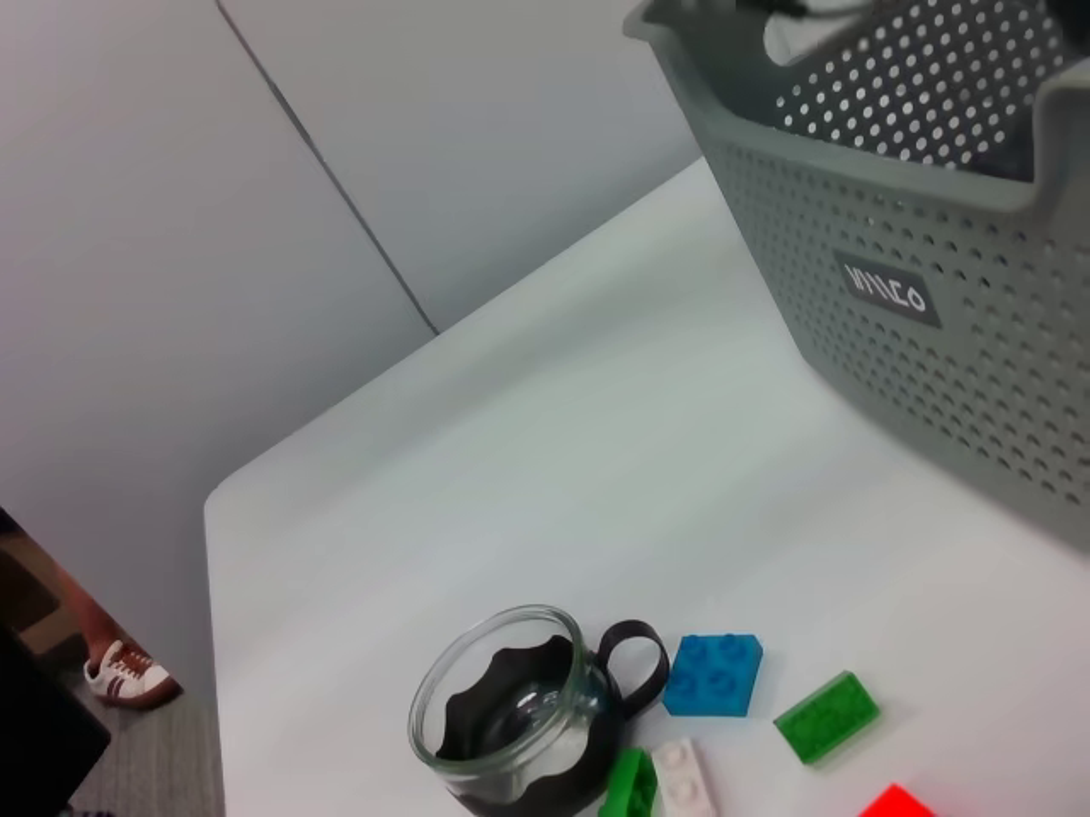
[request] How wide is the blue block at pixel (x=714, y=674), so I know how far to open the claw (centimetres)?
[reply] 3.3
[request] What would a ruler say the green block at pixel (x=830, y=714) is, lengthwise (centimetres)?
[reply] 3.2
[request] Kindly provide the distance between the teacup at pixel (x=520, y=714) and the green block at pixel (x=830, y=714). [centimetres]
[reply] 12.6
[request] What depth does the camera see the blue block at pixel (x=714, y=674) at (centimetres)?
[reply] 38.6
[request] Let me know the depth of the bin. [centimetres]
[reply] 36.5
